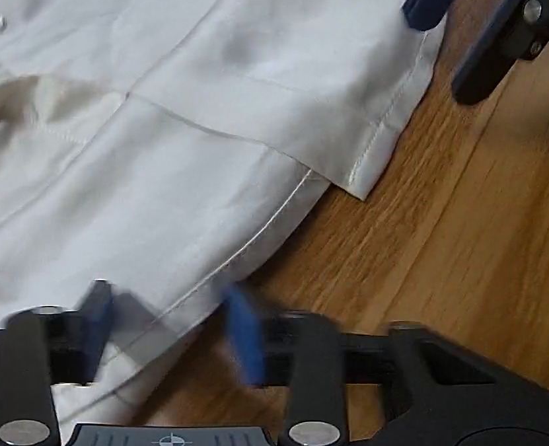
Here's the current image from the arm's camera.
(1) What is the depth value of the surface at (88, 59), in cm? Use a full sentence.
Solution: The distance from the camera to the surface at (88, 59) is 23.0 cm.
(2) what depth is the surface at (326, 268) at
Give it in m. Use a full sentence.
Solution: The camera is separated from the surface at (326, 268) by 0.187 m.
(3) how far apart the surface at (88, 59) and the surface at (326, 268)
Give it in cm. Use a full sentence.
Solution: The Euclidean distance from the surface at (88, 59) to the surface at (326, 268) measures 15.9 cm.
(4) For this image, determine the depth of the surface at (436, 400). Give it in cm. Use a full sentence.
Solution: The surface at (436, 400) has a depth from the camera of 7.1 cm.
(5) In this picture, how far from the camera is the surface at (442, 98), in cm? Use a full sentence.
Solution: The range from the camera to the surface at (442, 98) is 21.1 cm.
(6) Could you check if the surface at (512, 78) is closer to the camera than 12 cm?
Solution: Nope.
